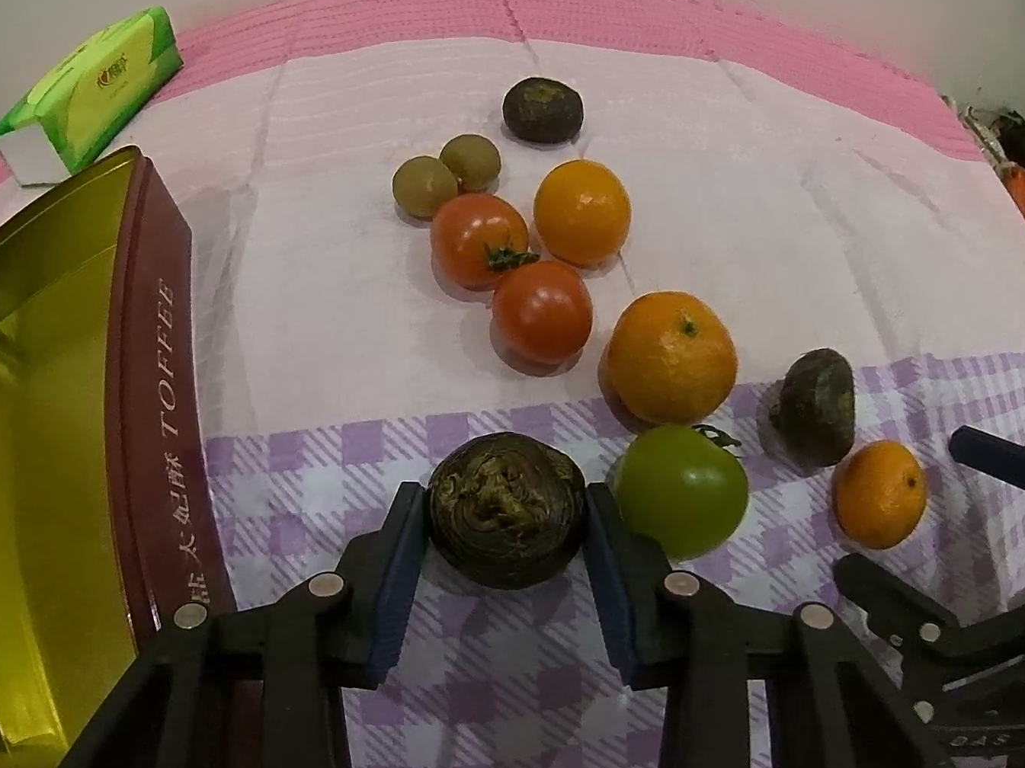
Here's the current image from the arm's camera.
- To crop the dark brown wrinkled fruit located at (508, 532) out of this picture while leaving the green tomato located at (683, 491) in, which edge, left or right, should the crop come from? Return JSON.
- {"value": "left"}
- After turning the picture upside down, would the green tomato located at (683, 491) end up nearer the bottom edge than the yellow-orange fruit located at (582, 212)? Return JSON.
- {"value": "no"}
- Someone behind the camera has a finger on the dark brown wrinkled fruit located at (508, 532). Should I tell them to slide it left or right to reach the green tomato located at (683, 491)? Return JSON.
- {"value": "right"}
